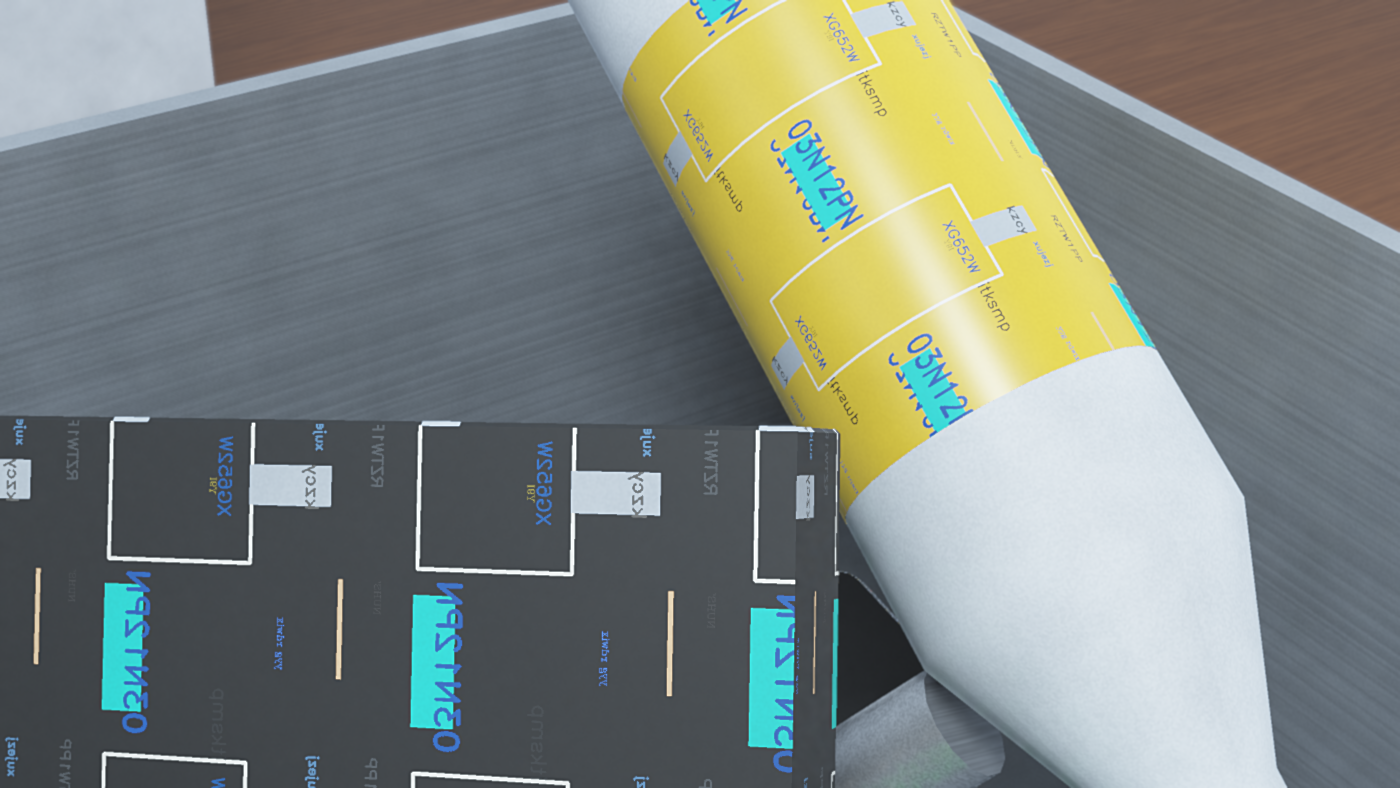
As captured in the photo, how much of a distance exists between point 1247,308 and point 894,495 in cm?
13.9

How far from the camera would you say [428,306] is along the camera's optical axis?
0.631 meters

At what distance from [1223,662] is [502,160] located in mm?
269

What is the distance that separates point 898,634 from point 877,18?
0.731ft

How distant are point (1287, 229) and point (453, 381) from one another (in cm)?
24.6

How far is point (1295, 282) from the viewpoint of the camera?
53.0 cm

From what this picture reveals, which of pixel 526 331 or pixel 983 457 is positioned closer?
pixel 983 457

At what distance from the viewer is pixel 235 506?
0.419 metres

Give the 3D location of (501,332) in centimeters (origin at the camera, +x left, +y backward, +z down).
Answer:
(5.8, -65.1, -1.8)

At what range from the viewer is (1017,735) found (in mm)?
457

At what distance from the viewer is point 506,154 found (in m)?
0.623

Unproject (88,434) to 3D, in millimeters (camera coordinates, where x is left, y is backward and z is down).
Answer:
(118, -428, 8)

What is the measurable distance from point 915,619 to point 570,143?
0.226m

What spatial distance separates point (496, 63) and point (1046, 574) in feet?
0.807

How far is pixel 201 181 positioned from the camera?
0.572m

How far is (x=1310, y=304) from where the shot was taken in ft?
1.733

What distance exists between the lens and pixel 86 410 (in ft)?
1.914

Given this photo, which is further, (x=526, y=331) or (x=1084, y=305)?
(x=526, y=331)

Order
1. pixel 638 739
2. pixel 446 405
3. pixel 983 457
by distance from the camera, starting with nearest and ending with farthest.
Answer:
pixel 638 739 < pixel 983 457 < pixel 446 405

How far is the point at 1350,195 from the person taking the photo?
2285 mm

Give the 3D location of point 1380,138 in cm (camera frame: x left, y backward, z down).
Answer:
(-73.4, -240.1, -27.6)

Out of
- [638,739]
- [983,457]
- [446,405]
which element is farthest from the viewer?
[446,405]

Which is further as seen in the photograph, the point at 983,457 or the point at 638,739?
the point at 983,457
